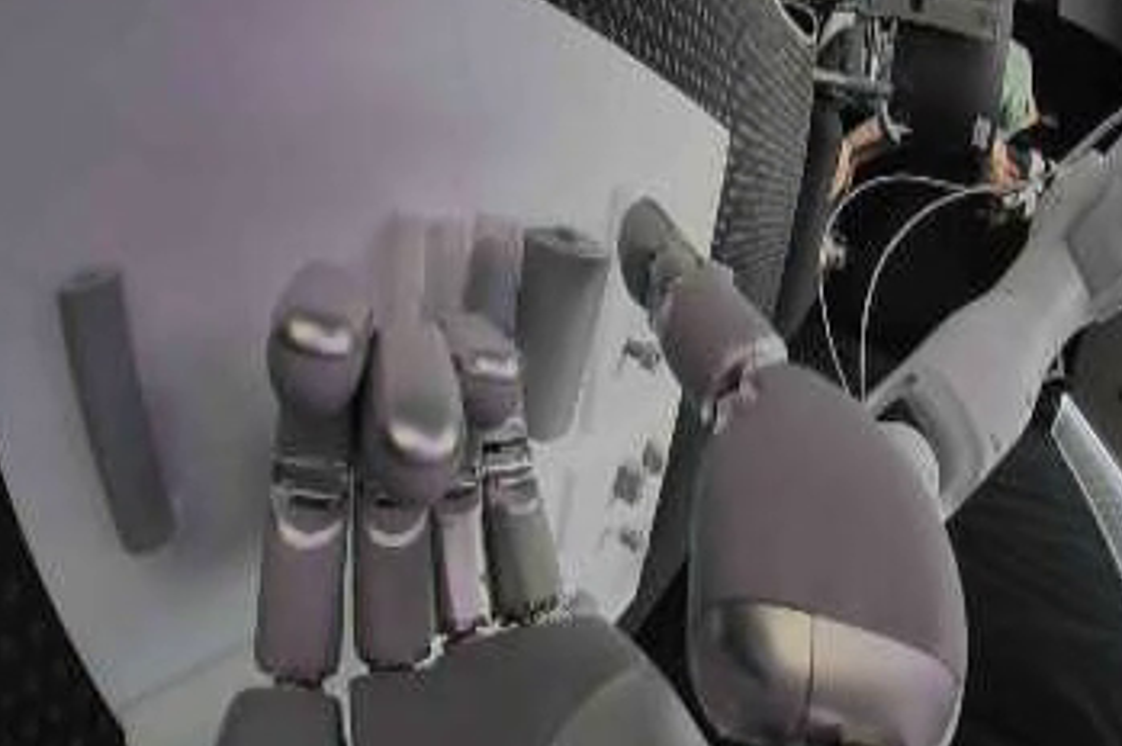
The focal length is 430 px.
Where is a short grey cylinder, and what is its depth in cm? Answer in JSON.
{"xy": [564, 271], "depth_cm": 13.6}
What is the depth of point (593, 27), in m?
0.160
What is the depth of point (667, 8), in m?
0.198
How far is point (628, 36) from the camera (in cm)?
18.0
